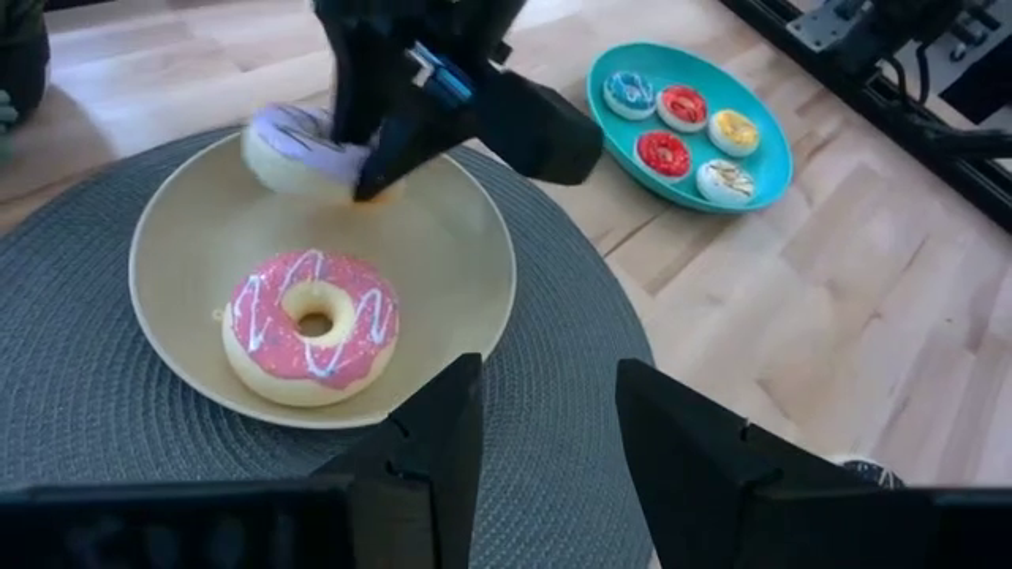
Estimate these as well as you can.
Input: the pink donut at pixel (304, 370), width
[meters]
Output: 0.080
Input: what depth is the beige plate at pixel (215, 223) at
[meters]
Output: 0.272
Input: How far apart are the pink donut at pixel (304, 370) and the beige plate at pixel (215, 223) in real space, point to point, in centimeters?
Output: 10.3
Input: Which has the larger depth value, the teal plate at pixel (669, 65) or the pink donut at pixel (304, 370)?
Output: teal plate
